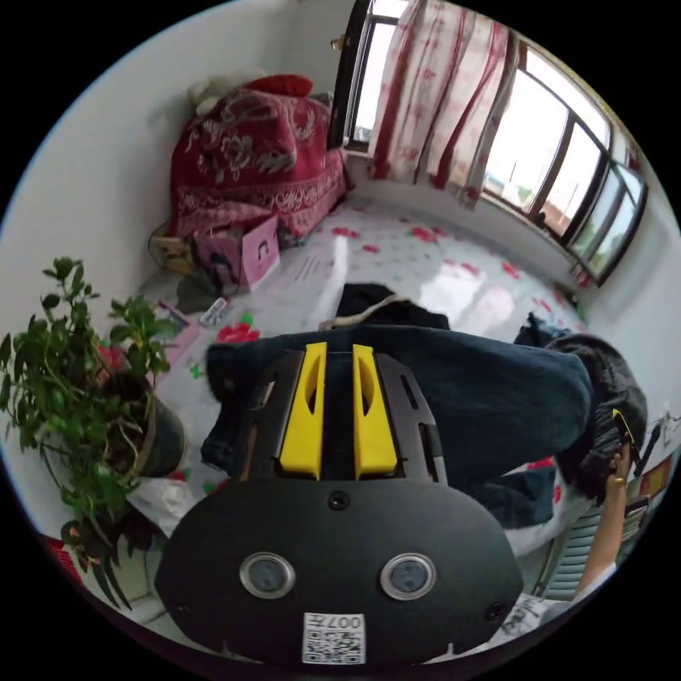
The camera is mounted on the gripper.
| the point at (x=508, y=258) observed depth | 1043 mm |
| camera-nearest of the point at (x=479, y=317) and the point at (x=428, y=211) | the point at (x=479, y=317) |
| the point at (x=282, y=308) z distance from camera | 528 mm |
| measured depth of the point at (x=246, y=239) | 423 mm |
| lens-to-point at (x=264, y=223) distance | 461 mm |
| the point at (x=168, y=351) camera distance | 370 mm |
